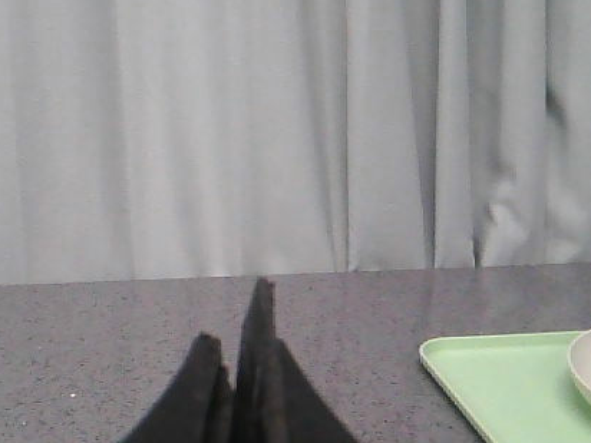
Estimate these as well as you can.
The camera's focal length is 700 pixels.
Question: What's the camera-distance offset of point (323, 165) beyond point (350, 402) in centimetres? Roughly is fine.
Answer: 29 cm

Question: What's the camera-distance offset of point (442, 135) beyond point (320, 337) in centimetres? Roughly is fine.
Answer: 17 cm

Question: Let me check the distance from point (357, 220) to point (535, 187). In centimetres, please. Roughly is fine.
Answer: 23 cm

